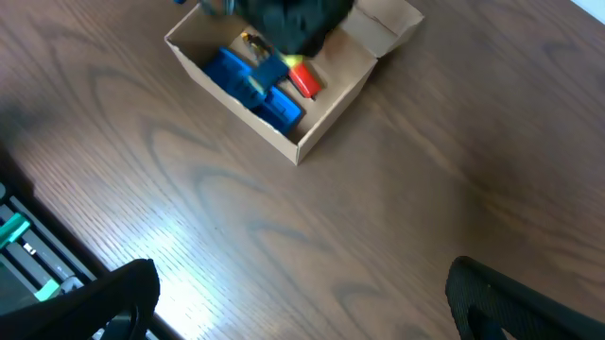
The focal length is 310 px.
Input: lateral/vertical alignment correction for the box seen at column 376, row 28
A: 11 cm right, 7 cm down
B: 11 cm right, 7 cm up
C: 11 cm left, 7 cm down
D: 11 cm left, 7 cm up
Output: B
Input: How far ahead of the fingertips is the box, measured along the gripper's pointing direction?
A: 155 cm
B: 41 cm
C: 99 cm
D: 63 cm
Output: B
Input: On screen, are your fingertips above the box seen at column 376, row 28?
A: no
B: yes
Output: A
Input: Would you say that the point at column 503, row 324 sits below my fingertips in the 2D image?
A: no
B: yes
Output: B
